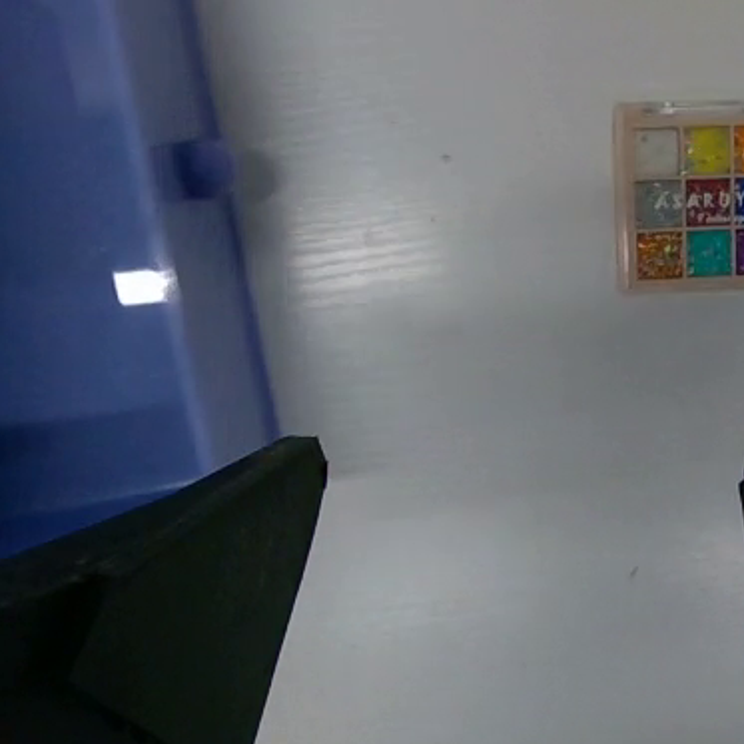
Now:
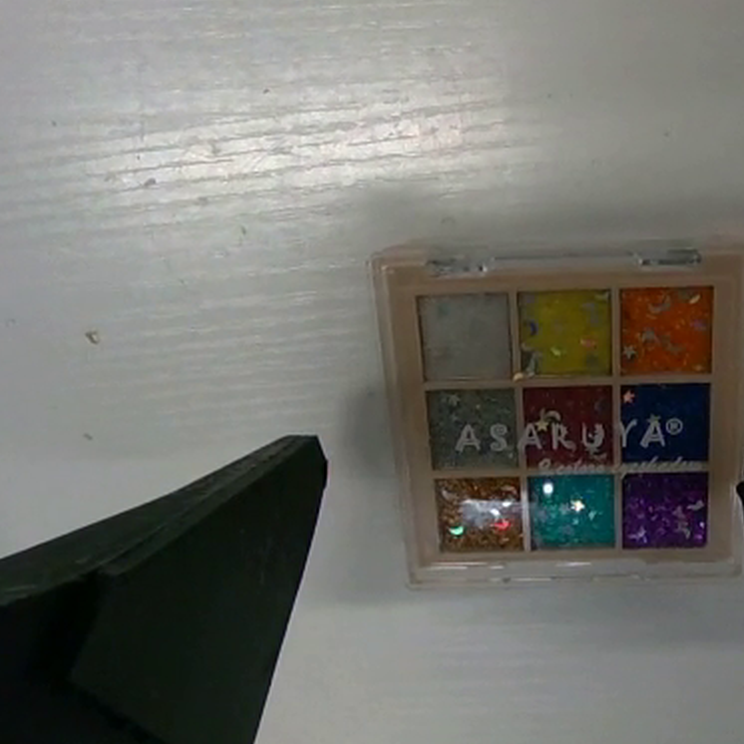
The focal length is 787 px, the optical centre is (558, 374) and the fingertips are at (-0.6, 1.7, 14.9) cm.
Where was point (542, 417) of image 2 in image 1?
[694, 197]
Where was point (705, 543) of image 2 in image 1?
out of view
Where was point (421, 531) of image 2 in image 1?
[630, 265]
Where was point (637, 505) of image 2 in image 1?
[743, 248]
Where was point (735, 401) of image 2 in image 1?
out of view
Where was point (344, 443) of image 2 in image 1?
[588, 214]
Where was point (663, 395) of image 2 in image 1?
out of view
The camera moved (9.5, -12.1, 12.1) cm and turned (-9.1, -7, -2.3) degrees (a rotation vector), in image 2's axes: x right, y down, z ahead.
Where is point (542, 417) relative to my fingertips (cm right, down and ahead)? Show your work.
In image 1: (694, 197)
Lens distortion: small
Corrected for the turn = (694, 197) rotated by (9.1, 7, 2.3) degrees = (816, 60)
Disparity in y = 60 - 417 = -357 px
Pixels from centre = 60 - 374 = -314 px
Depth = (focal length * move down - pixels from centre * move ahead) / disparity = (787 * (-12.1) - (-314) * 12.1) / (-357) = (-9522.7 - (-3799.4)) / (-357) = -5723.3 / (-357) = 16.0 cm
Right of the camera = (x - centre x) * depth / focal length = (542 - 558) * 16.0 / 787 = -0.3 cm
Down from the camera = (y - centre y) * depth / focal length = (417 - 374) * 16.0 / 787 = 0.9 cm
Offset = (right, down, depth) - fingertips = (-0.3, 0.9, 16.0) - (-0.6, 1.7, 14.9) = (0.3, -0.8, 1.1) cm
Between the fingers? maybe
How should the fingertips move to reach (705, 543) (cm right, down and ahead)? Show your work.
In image 1: out of view, so can't triangulate
Depth ≈ 16.8 cm
Right of the camera = (x - centre x) * depth / focal length = (705 - 558) * 16.8 / 787 = 3.1 cm
Down from the camera = (y - centre y) * depth / focal length = (543 - 374) * 16.8 / 787 = 3.6 cm
Offset = (right, down, depth) - fingertips = (3.1, 3.6, 16.8) - (-0.6, 1.7, 14.9) = (3.7, 1.9, 1.9) cm
Between the fingers? no
